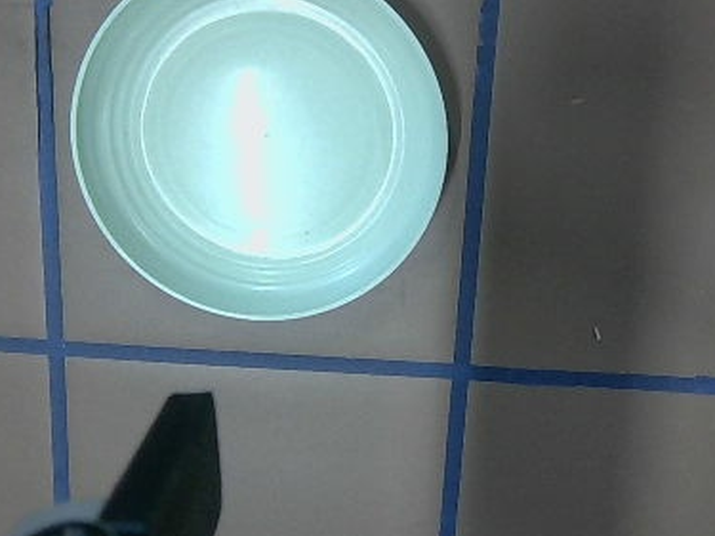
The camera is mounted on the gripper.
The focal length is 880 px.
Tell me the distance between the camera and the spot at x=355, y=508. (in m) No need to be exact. Looks like 0.54 m.
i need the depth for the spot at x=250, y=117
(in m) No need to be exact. About 0.48 m.
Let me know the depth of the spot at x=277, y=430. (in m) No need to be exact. Roughly 0.53 m.
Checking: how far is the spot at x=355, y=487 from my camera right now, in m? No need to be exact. The camera is 0.54 m from the spot at x=355, y=487.
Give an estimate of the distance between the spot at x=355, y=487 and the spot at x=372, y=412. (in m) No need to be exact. It's about 0.05 m.
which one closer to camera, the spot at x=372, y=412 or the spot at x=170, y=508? The spot at x=170, y=508 is in front.
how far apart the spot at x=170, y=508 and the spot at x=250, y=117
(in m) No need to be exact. Close to 0.38 m.
